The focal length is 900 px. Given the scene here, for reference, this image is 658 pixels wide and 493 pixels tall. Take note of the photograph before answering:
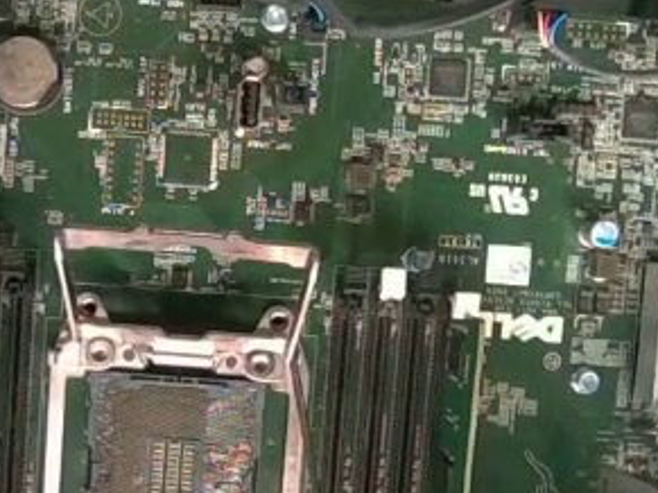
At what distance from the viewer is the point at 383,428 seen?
266 mm

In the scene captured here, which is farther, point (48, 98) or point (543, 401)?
point (543, 401)

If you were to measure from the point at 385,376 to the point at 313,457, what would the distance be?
0.03 m

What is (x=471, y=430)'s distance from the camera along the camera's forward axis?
0.24 metres

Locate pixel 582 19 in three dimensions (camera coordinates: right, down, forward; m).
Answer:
(0.074, -0.067, 0.275)

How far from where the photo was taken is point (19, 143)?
254 millimetres

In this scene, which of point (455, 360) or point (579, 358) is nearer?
point (455, 360)

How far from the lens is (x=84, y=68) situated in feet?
0.84

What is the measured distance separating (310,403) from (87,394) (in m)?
0.07

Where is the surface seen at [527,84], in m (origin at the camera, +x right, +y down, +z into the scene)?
(0.058, -0.047, 0.274)

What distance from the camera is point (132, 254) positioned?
258 millimetres

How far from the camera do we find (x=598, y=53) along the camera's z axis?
0.907ft

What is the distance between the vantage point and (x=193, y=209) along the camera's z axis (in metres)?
0.26

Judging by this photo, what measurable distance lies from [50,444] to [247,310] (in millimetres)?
70

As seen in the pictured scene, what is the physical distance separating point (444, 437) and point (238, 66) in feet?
0.40

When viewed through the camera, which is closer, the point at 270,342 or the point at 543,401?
the point at 270,342

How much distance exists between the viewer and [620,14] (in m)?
0.29

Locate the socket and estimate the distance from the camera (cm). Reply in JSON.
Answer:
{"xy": [172, 444], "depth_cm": 25.8}
